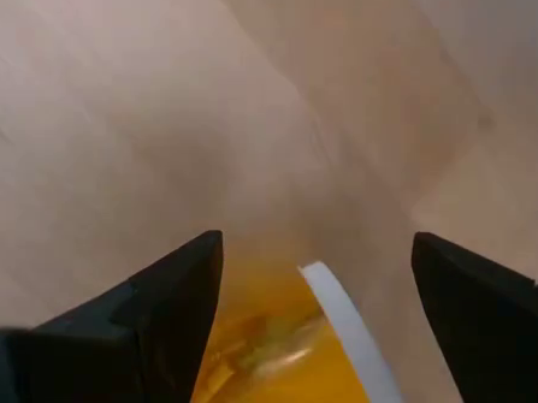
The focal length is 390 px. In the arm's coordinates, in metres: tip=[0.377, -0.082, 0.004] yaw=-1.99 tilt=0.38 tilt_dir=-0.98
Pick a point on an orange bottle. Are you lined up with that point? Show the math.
Orange bottle: at (260, 330)
Spot straight below the gripper: (307, 244)
Gap right in the picture ≈ -0.015 m
Gap up in the picture ≈ -0.028 m
Picture right, in the arm's axes = (cos(yaw), sin(yaw)) = (cos(-1.99), sin(-1.99)) = (-0.407, -0.913)
Picture up, in the arm's axes = (-sin(yaw), cos(yaw)) = (0.913, -0.407)
Move = gap right × picture right + gap up × picture up = -0.015 × (-0.407, -0.913) + (-0.028) × (0.913, -0.407) = (-0.019, 0.025) m
New position = tip + move = (0.377, -0.082) + (-0.019, 0.025) = (0.358, -0.057) m
Distance to move = √((-0.019)² + 0.025²) = 0.031 m
Lined up (within 0.02 m)? 0.031 ≥ 0.02, so no
